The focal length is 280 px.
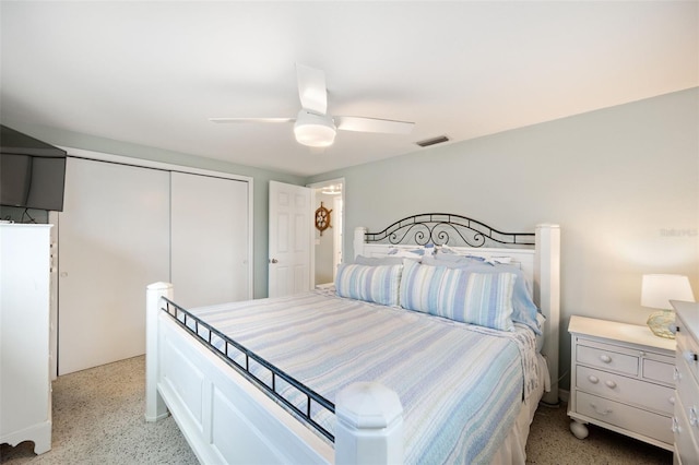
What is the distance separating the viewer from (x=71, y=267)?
274 centimetres

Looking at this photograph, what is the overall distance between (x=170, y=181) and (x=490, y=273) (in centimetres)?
352

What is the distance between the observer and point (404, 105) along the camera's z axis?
6.82ft

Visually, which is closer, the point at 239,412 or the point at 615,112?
the point at 239,412

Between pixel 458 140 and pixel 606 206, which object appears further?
pixel 458 140

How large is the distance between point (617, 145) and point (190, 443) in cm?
333

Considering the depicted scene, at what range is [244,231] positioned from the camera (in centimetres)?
402

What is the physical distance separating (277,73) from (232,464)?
6.50ft

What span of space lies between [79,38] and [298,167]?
2.70 m

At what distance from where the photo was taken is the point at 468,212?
288 cm

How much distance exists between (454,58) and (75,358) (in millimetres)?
4087

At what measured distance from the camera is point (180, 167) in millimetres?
3391

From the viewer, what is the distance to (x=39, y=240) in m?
1.73

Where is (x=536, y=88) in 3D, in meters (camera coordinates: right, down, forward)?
(1.23, -0.94, 1.85)

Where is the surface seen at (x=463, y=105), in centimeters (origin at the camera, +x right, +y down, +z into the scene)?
(84, -94, 209)

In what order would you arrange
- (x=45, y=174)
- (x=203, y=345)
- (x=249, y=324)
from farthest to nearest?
(x=45, y=174), (x=249, y=324), (x=203, y=345)

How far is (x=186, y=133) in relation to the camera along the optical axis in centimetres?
274

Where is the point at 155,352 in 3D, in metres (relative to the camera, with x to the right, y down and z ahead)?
(-1.36, 0.84, 1.98)

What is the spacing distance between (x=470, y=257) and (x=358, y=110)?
62.1 inches

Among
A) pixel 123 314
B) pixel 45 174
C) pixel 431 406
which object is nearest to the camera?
pixel 431 406

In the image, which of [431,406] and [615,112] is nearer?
[431,406]

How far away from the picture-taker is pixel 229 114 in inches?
89.0

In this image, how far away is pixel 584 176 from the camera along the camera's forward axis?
2.21 metres
